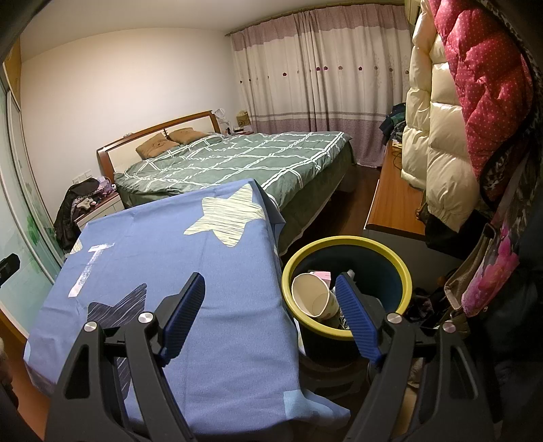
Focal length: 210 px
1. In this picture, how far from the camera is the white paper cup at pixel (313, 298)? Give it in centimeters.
I'd say 33 cm.
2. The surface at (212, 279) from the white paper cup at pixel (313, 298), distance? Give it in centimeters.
Somewhere around 17 cm.
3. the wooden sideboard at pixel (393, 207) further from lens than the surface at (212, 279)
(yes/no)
yes
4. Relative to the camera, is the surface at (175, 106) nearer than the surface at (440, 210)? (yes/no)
no
